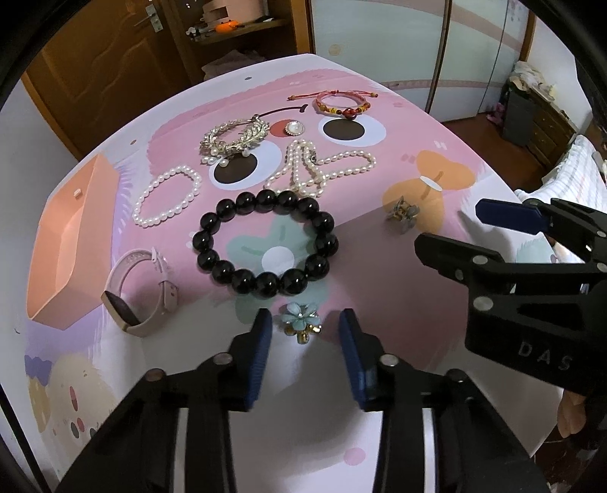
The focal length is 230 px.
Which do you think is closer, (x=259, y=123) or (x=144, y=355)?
(x=144, y=355)

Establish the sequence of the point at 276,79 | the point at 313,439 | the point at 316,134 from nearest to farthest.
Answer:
the point at 313,439, the point at 316,134, the point at 276,79

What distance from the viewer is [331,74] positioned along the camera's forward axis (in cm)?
27.7

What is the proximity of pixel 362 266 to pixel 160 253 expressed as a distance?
151 millimetres

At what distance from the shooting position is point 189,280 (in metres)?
0.148

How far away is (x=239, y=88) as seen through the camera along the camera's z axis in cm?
27.9

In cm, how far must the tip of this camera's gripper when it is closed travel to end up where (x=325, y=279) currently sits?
2.8

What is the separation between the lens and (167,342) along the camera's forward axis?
0.130 m

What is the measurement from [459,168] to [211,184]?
22.9 cm

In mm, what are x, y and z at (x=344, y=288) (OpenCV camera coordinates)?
(25, 18, 137)

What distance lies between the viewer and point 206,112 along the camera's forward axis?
0.834ft

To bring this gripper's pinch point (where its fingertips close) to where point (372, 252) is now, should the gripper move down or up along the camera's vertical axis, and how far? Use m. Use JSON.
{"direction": "up", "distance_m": 0.038}

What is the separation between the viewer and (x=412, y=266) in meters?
0.138

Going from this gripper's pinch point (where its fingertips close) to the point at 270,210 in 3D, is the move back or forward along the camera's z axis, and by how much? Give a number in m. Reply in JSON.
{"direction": "forward", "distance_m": 0.034}

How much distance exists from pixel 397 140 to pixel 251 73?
0.981 feet

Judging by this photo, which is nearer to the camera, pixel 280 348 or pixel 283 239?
pixel 280 348

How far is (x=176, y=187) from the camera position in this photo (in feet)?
0.630

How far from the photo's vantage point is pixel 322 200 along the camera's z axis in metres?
0.167

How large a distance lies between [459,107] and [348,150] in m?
1.713

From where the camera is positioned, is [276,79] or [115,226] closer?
[115,226]

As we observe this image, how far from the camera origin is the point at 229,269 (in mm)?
138

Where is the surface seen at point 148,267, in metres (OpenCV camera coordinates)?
(-0.122, 0.008, 0.157)

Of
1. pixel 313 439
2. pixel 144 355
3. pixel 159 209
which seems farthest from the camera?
pixel 159 209

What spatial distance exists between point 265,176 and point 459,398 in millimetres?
191

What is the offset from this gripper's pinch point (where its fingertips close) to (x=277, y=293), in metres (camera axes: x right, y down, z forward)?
(-0.014, -0.014, 0.004)

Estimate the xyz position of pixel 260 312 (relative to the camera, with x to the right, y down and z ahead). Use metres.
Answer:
(-0.021, 0.028, 0.115)
